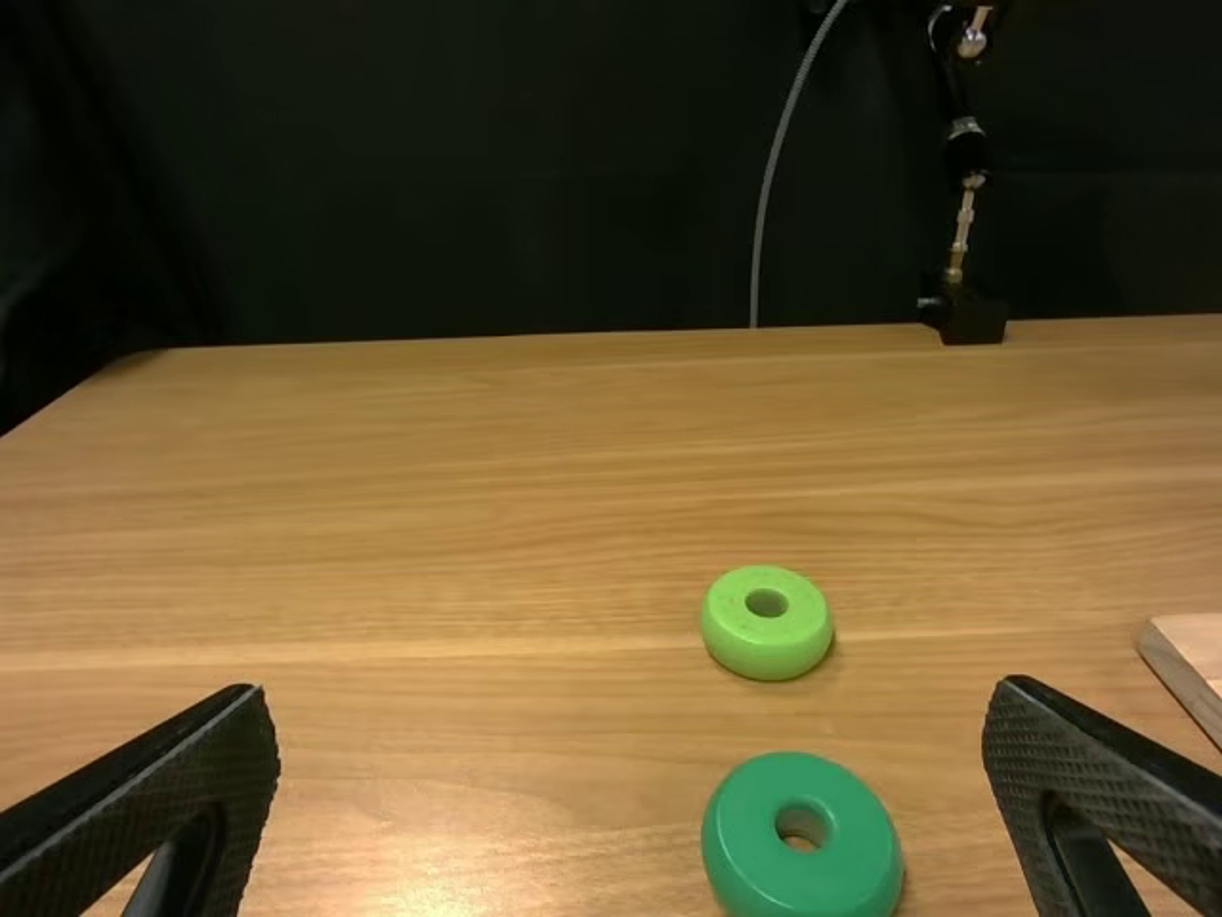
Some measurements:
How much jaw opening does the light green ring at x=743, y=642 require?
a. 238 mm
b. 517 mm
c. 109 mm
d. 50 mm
d
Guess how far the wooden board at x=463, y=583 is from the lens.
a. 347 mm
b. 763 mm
a
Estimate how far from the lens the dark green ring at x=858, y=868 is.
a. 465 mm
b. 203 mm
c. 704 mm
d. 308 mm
b
